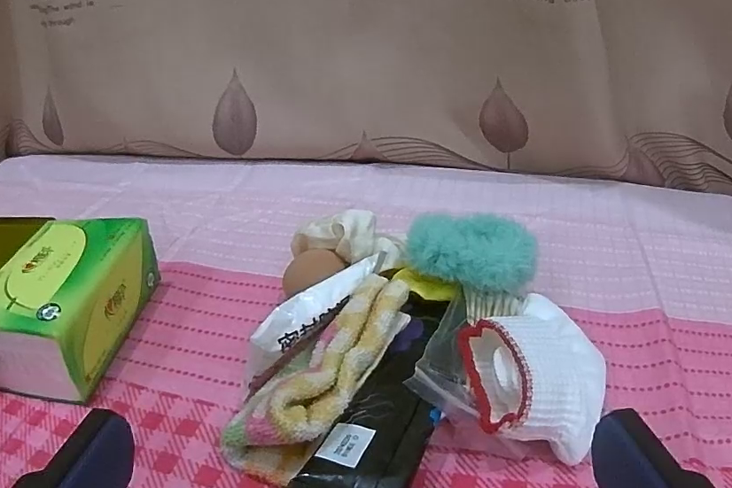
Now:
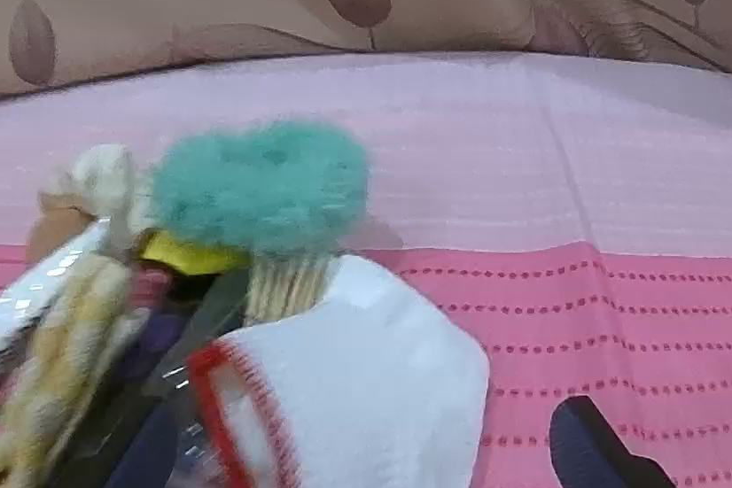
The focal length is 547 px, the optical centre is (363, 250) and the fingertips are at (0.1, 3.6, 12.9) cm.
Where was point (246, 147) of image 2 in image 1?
[465, 226]
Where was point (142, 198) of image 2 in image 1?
[388, 249]
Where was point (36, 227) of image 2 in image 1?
[298, 259]
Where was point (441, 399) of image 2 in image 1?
[588, 370]
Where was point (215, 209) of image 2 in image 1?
[458, 258]
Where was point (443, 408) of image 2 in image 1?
[589, 374]
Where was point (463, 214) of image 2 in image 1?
[579, 288]
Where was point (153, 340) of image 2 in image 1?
[411, 332]
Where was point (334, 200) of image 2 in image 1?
[524, 263]
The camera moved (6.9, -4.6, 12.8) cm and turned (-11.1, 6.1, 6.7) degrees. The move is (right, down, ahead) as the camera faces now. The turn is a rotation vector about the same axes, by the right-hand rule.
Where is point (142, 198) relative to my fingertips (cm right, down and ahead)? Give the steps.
Same point in image 1: (388, 249)
Lens distortion: too large to triangulate
Depth ≈ 22.7 cm
Right of the camera ≈ -9.8 cm
Down from the camera ≈ -2.3 cm
From the fingertips = (right, down, depth) − fingertips = (-9.8, -2.3, 22.7) − (0.1, 3.6, 12.9) = (-9.9, -5.9, 9.8) cm
If I closed now, would that point be between the fingertips? no
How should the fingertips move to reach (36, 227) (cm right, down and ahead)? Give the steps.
Same point in image 1: (298, 259)
Lens distortion: too large to triangulate
Depth ≈ 22.5 cm
Right of the camera ≈ -15.4 cm
Down from the camera ≈ -1.1 cm
From the fingertips = (right, down, depth) − fingertips = (-15.4, -1.1, 22.5) − (0.1, 3.6, 12.9) = (-15.5, -4.7, 9.6) cm
If I closed now, would that point be between the fingertips? no
